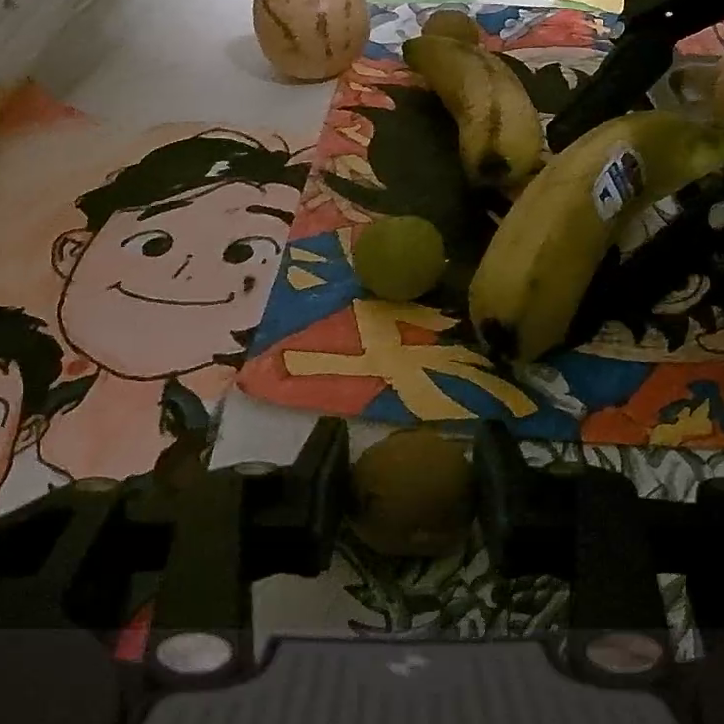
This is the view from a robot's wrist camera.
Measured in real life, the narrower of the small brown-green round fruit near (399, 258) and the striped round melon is the small brown-green round fruit.
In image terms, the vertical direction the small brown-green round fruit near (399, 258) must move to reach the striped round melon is up.
